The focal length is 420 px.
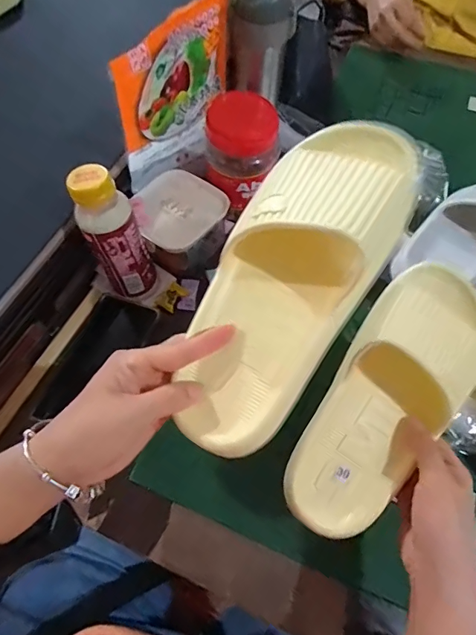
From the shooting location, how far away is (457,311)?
0.36m

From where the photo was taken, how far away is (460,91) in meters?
0.73

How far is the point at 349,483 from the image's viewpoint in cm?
34.4

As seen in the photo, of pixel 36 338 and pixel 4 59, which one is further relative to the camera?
pixel 4 59

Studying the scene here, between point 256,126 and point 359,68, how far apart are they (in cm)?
43.5

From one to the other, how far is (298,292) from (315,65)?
0.56 meters

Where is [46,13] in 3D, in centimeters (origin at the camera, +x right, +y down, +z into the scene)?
(-29.9, -47.5, 65.8)

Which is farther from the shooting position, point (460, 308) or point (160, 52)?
point (160, 52)

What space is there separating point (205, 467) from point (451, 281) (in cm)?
29.2

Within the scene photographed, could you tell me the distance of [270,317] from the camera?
0.957 ft

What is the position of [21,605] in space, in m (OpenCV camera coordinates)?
(-0.222, 0.295, 0.433)

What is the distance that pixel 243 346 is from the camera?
0.29 m

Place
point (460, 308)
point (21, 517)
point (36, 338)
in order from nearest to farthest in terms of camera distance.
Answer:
1. point (21, 517)
2. point (460, 308)
3. point (36, 338)

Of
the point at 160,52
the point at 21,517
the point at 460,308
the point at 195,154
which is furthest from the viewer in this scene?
the point at 195,154

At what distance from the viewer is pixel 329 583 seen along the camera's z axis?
1.265 feet

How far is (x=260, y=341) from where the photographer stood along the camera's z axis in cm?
29.1

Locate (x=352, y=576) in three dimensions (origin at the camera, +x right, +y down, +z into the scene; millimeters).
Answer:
(104, 235, 383)

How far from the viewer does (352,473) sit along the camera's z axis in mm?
347

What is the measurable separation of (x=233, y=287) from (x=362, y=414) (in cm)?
16.3

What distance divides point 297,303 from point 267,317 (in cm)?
2.3

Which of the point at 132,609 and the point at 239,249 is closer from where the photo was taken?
the point at 239,249

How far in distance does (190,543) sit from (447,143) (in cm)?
69.8

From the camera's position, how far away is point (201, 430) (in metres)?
0.28
